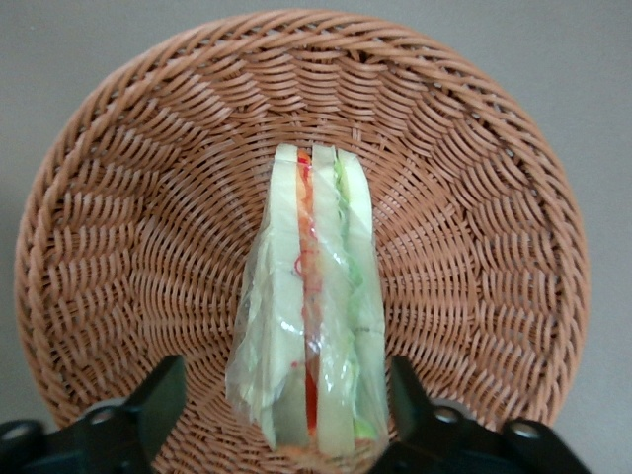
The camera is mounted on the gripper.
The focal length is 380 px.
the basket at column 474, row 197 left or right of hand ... right
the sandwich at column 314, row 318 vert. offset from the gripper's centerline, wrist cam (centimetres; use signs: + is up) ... 2.8
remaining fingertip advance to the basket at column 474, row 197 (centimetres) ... 6.5
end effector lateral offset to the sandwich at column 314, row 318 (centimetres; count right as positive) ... 1.0
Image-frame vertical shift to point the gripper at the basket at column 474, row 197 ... up
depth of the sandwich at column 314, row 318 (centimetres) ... 14.0
